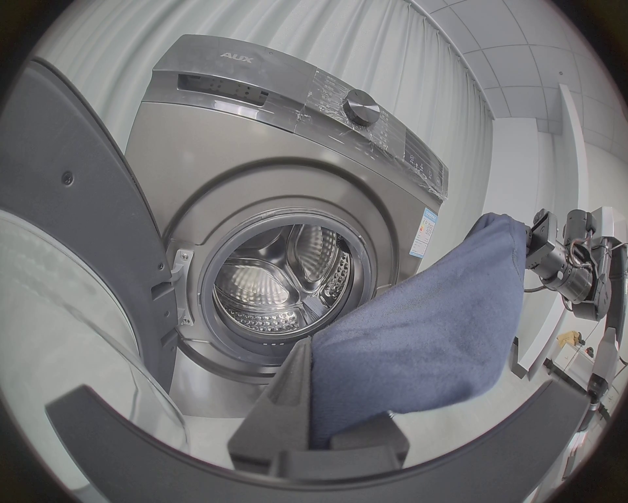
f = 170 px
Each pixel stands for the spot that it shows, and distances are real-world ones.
(1) Based on this photo, what's the distance between pixel <179, 118> and pixel <163, 224>? A rough figure will do. Write numbers in words.
Solution: Fourteen centimetres.
(2) What is the distance between the camera and pixel <163, 224>? A rough figure will do. Write numbers in words.
Solution: Eighteen centimetres.
(3) Estimate the true distance between pixel <299, 233> and pixel <467, 221>. A rough figure will do. Write numbers in words.
Solution: Two hundred centimetres.
(4) Which is more close to camera, pixel <179, 118> or pixel <299, 233>?
Solution: Pixel <179, 118>.
(5) Tell me if pixel <422, 164> is nearer to the camera than 70 centimetres. Yes or no?
Solution: Yes.
(6) How far is pixel <190, 303> from pixel <422, 164>? A rough figure will do. Write numbers in words.
Solution: Forty-nine centimetres.
